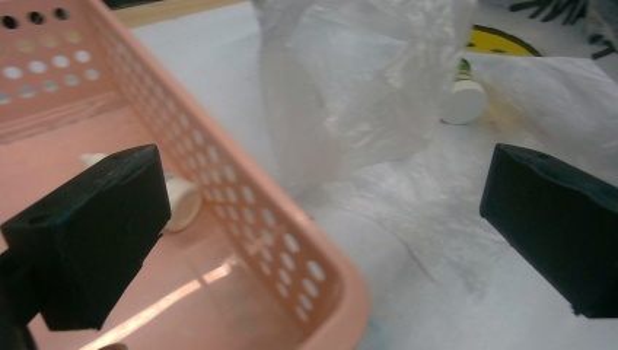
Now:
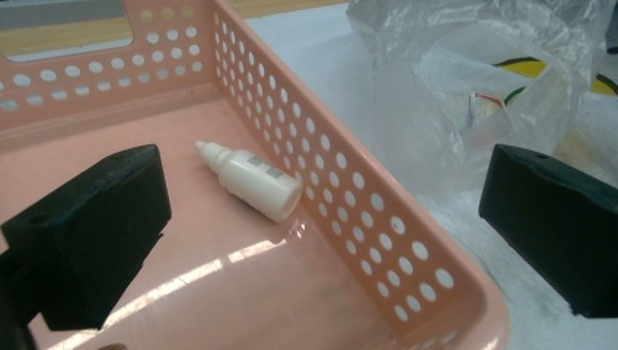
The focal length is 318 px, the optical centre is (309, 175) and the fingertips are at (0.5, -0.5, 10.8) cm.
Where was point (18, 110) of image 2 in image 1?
out of view
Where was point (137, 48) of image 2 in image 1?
[9, 60]
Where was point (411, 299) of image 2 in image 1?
[303, 297]
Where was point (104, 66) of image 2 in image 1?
out of view
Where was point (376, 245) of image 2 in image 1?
[263, 242]
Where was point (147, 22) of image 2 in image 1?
[15, 30]
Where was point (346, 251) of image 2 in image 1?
[246, 252]
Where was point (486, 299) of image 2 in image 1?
[344, 287]
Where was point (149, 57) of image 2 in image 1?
[27, 69]
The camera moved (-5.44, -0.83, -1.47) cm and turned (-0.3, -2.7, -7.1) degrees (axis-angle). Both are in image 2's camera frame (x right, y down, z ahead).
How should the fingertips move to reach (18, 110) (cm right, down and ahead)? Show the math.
In image 1: out of view, so can't triangulate
Depth ≈ 22.5 cm
Right of the camera ≈ -20.9 cm
Down from the camera ≈ -4.7 cm
From the fingertips = (right, down, depth) − fingertips = (-20.9, -4.7, 22.5) − (0.5, -0.5, 10.8) = (-21.4, -4.2, 11.7) cm
Between the fingers? no
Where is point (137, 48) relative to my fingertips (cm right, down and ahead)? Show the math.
In image 1: (9, 60)
Lens distortion: small
Without the rotation = (9, 60) rotated by (0.3, 2.7, 7.1) degrees = (51, 29)
Parallax in x = 51 − 137 = -86 px
Pixels from centre = 51 − 309 = -258 px
Depth = (focal length × move right − pixels from centre × move ahead) / parallax = (318 × (-5.44) − (-258) × (-1.47)) / (-86) = (-1729.92 − 379.26) / (-86) = -2109.18 / (-86) = 24.5 cm
Right of the camera ≈ -13.4 cm
Down from the camera ≈ -9.9 cm
From the fingertips = (right, down, depth) − fingertips = (-13.4, -9.9, 24.5) − (0.5, -0.5, 10.8) = (-13.9, -9.4, 13.7) cm
Between the fingers? no
